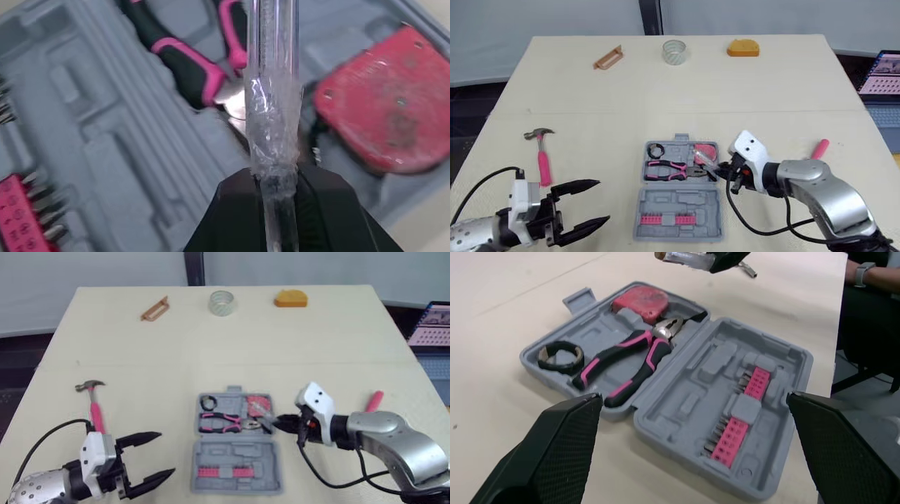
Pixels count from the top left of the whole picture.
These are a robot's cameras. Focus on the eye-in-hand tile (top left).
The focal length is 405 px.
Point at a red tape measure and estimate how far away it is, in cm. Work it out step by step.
Location: (395, 115)
Opposite edges: (353, 57), (448, 156)
Size in the image = sqrt((448 - 353)^2 + (156 - 57)^2) = 137 px
Physical size ≈ 5.8 cm
Distance from the camera = focal length * physical size / size in the image = 405 * 5.8 / 137 = 17.1 cm
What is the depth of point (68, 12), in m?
0.218
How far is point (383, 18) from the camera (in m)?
0.190
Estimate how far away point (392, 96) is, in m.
0.168
